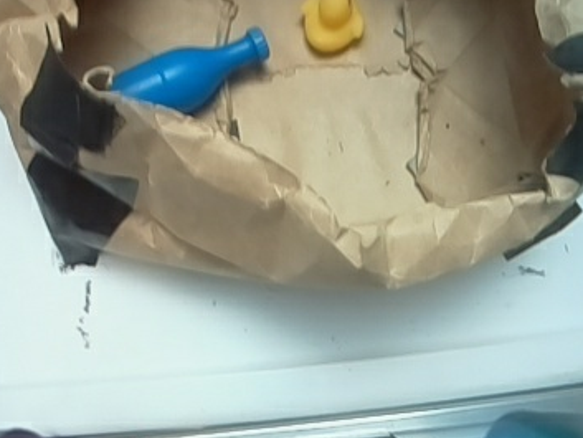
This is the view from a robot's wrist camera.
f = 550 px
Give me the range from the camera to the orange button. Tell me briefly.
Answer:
This image doesn't seem to have an orange button in it.
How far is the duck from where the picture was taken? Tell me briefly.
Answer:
Relative to the camera, the duck sits at a depth of 29.9 centimetres.
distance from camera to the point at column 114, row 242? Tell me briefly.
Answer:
The depth of the point at column 114, row 242 is 25.2 centimetres.
